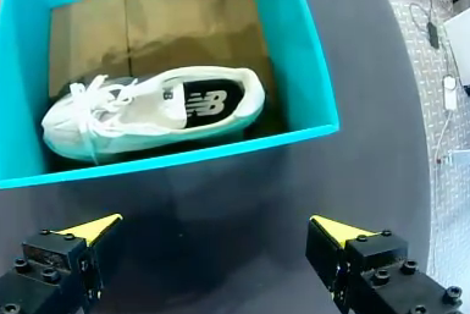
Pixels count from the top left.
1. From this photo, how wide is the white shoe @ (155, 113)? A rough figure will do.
3 inches
